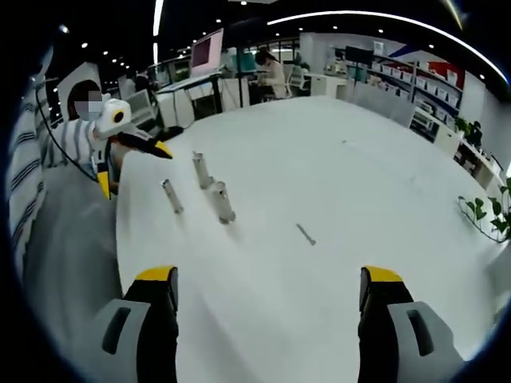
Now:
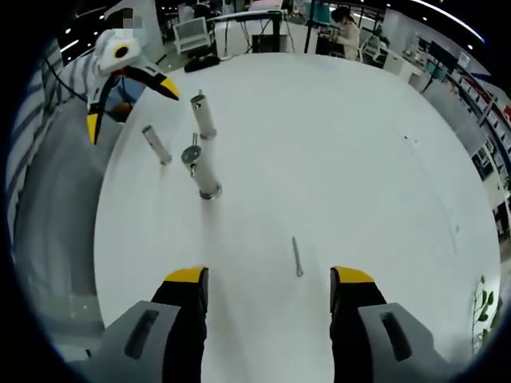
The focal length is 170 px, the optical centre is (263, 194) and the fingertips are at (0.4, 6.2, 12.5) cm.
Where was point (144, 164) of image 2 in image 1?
[158, 216]
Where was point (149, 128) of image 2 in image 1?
[167, 180]
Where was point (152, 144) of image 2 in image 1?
[169, 195]
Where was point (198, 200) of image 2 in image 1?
[221, 227]
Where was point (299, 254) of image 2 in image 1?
[306, 232]
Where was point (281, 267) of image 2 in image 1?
[298, 245]
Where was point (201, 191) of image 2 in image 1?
[222, 218]
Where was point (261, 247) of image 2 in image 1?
[279, 238]
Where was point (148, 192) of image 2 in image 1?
[173, 235]
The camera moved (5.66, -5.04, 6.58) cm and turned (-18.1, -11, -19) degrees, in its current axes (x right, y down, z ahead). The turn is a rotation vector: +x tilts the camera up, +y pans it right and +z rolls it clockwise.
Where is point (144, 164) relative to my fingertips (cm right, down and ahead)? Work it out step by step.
Same point in image 1: (158, 216)
Lens distortion: too large to triangulate
Depth by eye: about 20.4 cm
Right of the camera: about -17.6 cm
Down from the camera: about -4.5 cm
Offset = (right, down, depth) - fingertips = (-17.6, -4.5, 20.4) - (0.4, 6.2, 12.5) = (-18.0, -10.7, 7.9) cm
Between the fingers? no
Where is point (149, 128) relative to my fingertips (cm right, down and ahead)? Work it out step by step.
Same point in image 1: (167, 180)
Lens distortion: too large to triangulate
Depth by eye: about 15.1 cm
Right of the camera: about -13.1 cm
Down from the camera: about -7.7 cm
Offset = (right, down, depth) - fingertips = (-13.1, -7.7, 15.1) - (0.4, 6.2, 12.5) = (-13.5, -13.9, 2.6) cm
Between the fingers? no
